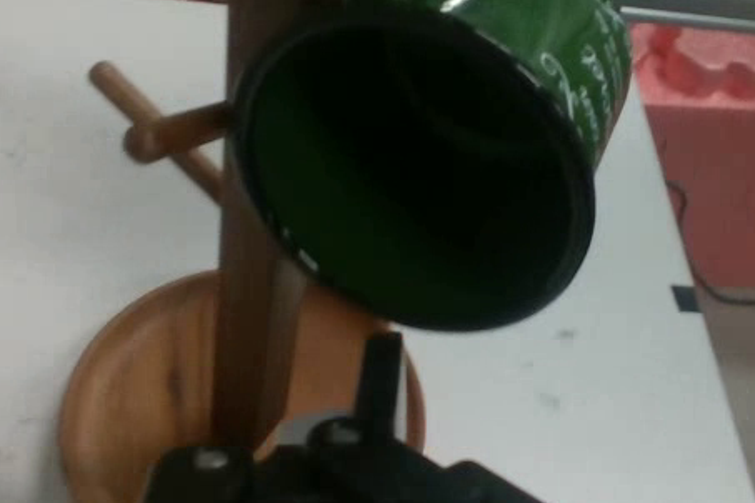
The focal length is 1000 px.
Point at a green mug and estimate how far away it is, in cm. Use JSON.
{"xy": [422, 130], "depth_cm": 31.9}
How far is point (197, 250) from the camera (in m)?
0.508
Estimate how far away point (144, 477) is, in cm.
40.4
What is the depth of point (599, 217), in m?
0.577
